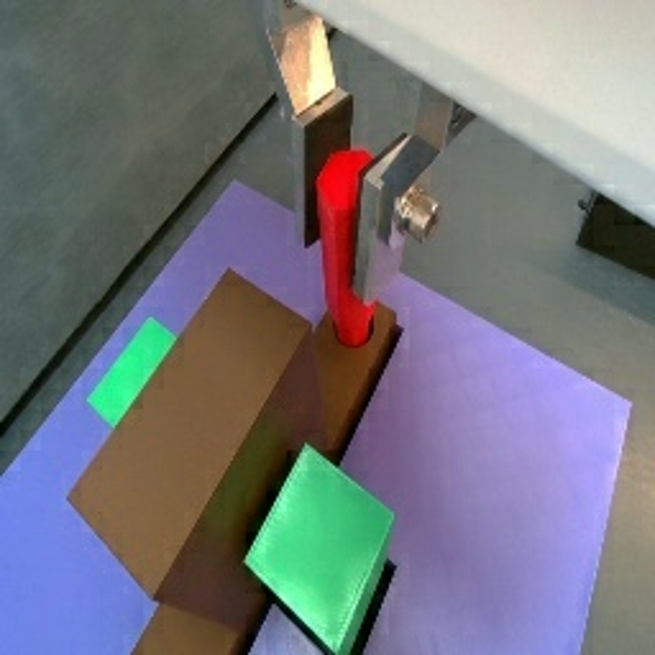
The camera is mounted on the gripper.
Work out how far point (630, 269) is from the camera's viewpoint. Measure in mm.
Around 264 millimetres.
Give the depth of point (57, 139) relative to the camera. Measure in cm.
Around 27.6 centimetres.
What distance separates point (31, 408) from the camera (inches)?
Around 10.3 inches.
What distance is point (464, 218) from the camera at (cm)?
Around 29.6 centimetres.
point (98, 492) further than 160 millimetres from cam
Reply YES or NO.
NO.
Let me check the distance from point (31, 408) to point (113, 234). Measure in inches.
Around 4.1 inches.
